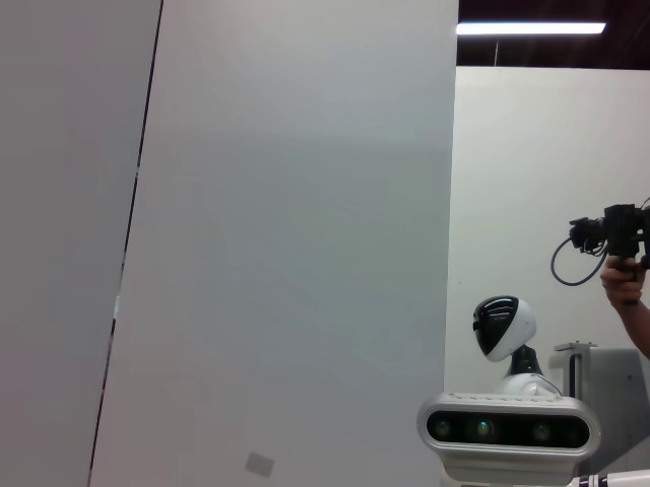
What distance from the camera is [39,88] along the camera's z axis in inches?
23.30

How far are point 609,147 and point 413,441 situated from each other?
8.894ft

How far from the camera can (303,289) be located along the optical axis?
743mm

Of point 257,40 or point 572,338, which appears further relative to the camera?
point 572,338

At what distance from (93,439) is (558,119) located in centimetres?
284.8

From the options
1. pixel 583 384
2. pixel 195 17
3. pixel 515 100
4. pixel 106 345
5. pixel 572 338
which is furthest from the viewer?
pixel 515 100

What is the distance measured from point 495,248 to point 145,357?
2.351m

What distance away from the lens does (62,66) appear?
0.626 m

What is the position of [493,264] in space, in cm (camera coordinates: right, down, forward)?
(80.1, 8.2, 283.7)

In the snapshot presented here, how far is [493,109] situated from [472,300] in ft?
3.229

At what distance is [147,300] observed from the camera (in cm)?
75.9

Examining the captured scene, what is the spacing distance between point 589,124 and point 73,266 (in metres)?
2.901

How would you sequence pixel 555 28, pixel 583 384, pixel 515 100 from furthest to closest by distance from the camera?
pixel 555 28 → pixel 515 100 → pixel 583 384

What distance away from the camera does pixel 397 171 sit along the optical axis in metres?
0.762

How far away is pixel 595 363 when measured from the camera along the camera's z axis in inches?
70.93

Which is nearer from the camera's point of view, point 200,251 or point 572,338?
point 200,251

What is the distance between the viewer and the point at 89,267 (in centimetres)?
69.9

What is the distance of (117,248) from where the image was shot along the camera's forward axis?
759 mm

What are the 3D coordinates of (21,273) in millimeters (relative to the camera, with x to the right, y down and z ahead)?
(-275, 25, 580)

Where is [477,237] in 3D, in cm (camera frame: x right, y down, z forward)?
(74.2, -4.0, 287.6)

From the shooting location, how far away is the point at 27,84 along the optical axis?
57.4 cm

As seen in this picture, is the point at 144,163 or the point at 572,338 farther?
the point at 572,338

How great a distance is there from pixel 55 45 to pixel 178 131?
211 mm
